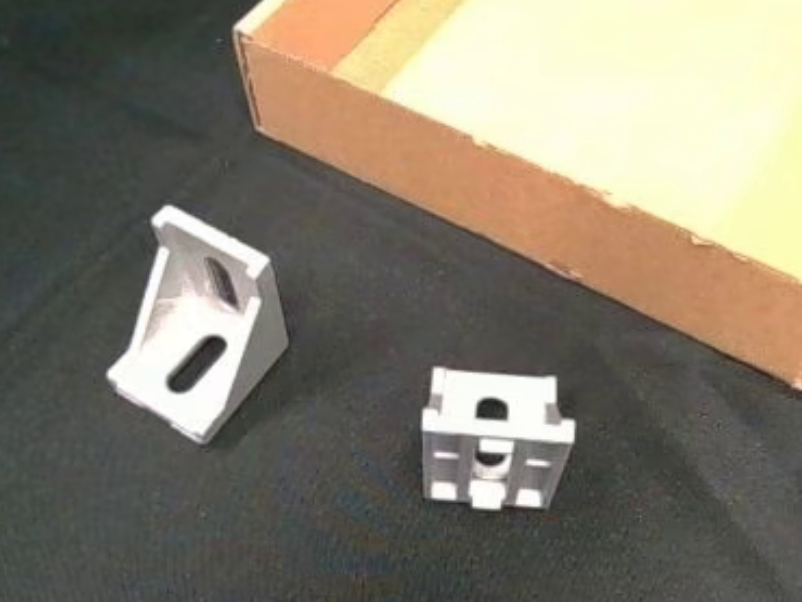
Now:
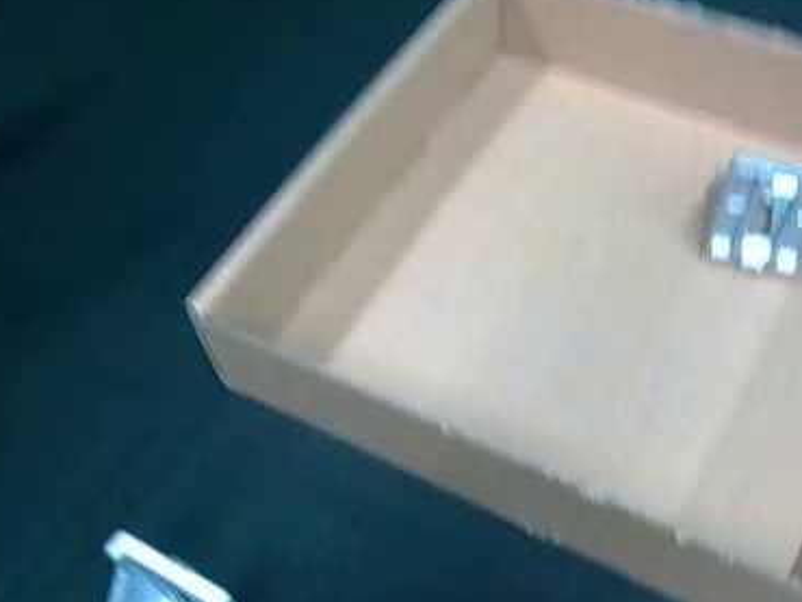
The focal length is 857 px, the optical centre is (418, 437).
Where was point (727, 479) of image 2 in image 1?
[737, 236]
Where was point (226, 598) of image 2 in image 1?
[265, 262]
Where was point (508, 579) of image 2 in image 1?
[524, 307]
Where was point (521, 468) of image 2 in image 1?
[547, 179]
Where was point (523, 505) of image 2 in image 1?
[544, 233]
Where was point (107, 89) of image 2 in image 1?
out of view
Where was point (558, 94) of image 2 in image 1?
out of view
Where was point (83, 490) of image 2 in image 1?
[117, 212]
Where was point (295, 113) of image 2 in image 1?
out of view
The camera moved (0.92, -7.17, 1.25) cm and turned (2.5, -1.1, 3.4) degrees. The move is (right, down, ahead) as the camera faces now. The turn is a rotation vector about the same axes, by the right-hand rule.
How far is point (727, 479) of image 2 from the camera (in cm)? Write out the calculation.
Same point in image 1: (737, 236)
Lens distortion: small
With the camera's turn undone = (737, 236) rotated by (-2.5, 1.1, -3.4) degrees = (741, 255)
Disparity in y = 255 − 479 = -224 px
Pixels from centre = 255 − 437 = -182 px
Depth = (focal length × move down − pixels from centre × move ahead) ÷ disparity = (857 × (-7.17) − (-182) × 1.25) ÷ (-224) = (-6144.69 − (-227.5)) ÷ (-224) = -5917.19 ÷ (-224) = 26.4 cm
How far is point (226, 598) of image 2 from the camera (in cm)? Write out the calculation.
Same point in image 1: (265, 262)
Lens distortion: small
With the camera's turn undone = (265, 262) rotated by (-2.5, 1.1, -3.4) degrees = (274, 310)
Disparity in y = 310 − 598 = -288 px
Pixels from centre = 310 − 437 = -127 px
Depth = (focal length × move down − pixels from centre × move ahead) ÷ disparity = (857 × (-7.17) − (-127) × 1.25) ÷ (-288) = (-6144.69 − (-158.75)) ÷ (-288) = -5985.94 ÷ (-288) = 20.8 cm
